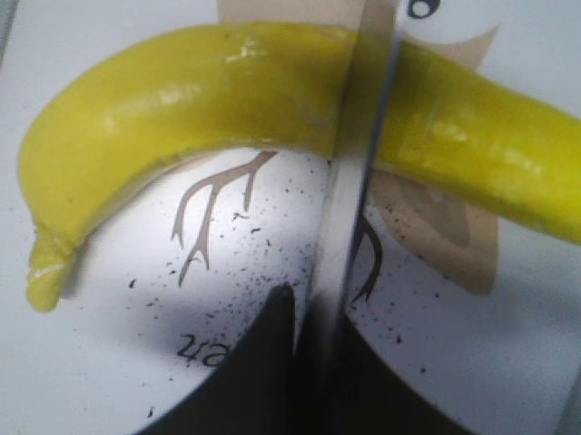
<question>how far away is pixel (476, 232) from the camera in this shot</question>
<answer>Around 14.2 centimeters.</answer>
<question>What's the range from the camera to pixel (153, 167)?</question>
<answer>11.5 centimeters or so.</answer>
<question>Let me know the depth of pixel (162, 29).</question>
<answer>Depth: 13.6 centimeters.</answer>
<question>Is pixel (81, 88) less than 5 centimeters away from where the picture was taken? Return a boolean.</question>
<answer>False</answer>
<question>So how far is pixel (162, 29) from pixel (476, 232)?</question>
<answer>My estimate is 11.6 centimeters.</answer>
